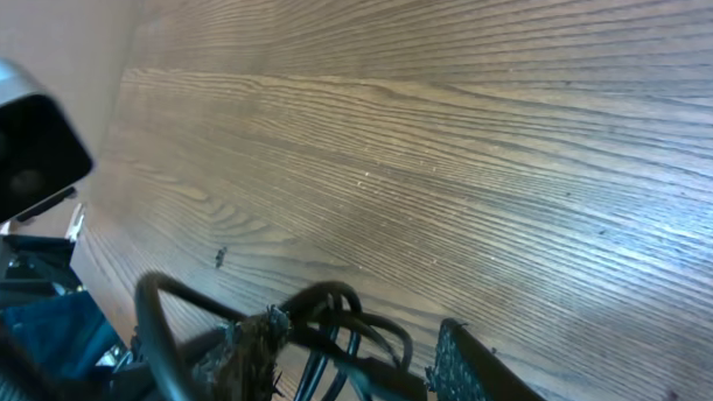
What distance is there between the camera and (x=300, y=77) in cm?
41.0

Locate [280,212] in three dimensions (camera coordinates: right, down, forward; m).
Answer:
(-0.078, 0.013, 0.395)

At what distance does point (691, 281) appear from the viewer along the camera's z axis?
0.19 m

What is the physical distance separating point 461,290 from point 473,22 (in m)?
0.20

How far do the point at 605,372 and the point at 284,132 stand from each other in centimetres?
34.3

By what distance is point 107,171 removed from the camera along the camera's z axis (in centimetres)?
74.3

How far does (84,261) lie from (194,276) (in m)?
0.42

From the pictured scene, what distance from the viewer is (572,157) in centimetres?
23.1

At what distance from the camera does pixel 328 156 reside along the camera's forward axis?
1.191 ft

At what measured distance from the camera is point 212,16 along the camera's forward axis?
569 mm

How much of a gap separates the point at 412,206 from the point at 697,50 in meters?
0.19

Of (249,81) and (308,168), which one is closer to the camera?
(308,168)

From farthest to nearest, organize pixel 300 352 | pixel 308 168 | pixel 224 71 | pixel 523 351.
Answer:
pixel 224 71 → pixel 308 168 → pixel 300 352 → pixel 523 351

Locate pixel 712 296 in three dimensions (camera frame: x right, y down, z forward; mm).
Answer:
(174, 47, 182)

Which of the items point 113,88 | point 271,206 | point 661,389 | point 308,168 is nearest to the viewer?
point 661,389

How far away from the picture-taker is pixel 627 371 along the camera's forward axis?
0.650ft

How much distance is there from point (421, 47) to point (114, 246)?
0.62 m

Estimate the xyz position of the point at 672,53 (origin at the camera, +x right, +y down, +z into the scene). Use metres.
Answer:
(0.177, -0.082, 0.207)

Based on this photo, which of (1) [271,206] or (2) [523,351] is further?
(1) [271,206]

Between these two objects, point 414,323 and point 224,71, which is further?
point 224,71

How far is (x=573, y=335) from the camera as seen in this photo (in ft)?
0.71

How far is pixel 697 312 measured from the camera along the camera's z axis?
185 millimetres

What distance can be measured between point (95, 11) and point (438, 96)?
0.78m
